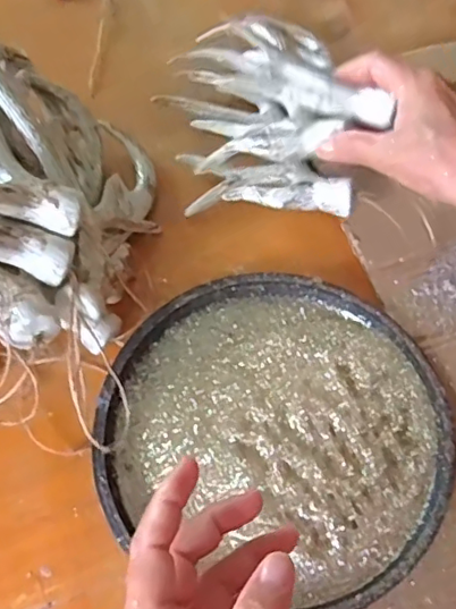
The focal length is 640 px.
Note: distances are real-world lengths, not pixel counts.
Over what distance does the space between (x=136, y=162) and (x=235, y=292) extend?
0.148 m

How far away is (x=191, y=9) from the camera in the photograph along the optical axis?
0.639m

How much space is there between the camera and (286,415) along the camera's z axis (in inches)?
17.10

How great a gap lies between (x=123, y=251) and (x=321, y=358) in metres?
0.159

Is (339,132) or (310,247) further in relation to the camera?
(310,247)

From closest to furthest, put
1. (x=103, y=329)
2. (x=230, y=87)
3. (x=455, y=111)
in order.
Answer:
(x=455, y=111), (x=103, y=329), (x=230, y=87)

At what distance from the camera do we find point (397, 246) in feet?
1.629

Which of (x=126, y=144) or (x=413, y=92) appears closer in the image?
(x=413, y=92)

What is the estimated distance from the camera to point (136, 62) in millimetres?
599

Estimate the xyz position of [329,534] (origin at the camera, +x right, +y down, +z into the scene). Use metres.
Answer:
(0.065, 0.146, 0.398)

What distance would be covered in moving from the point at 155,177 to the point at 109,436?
0.222 meters

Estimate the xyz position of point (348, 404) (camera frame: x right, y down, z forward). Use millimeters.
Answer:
(84, 70, 439)

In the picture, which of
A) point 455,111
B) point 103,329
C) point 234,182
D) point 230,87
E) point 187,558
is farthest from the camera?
point 230,87

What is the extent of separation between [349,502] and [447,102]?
0.853 feet

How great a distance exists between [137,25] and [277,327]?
1.142 feet

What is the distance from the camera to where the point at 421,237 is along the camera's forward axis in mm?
496

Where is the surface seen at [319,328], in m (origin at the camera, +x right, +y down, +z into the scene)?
(0.068, 0.018, 0.468)

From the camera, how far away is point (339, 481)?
1.362 ft

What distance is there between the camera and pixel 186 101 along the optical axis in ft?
1.840

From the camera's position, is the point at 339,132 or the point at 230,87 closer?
the point at 339,132

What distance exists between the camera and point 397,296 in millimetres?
482

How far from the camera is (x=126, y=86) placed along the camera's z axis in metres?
0.585

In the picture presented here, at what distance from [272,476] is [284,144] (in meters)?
0.237
